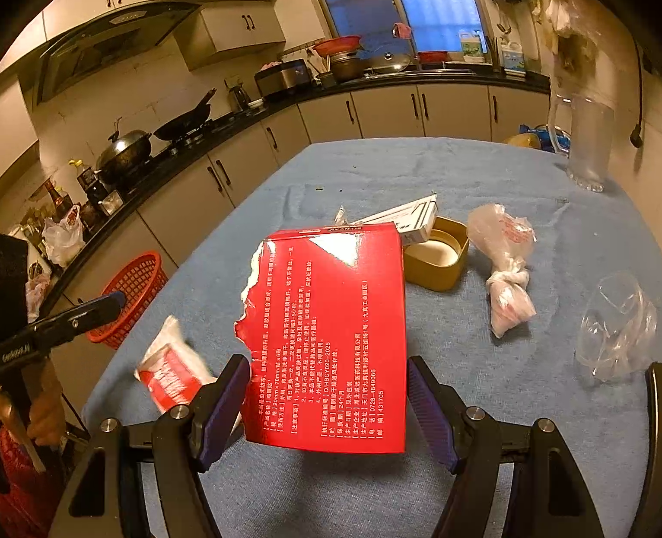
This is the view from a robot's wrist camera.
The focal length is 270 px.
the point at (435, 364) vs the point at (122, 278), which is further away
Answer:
point at (122, 278)
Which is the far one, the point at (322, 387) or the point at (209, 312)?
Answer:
point at (209, 312)
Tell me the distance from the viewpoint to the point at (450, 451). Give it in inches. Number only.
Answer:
2.3
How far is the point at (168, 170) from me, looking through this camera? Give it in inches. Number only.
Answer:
31.9
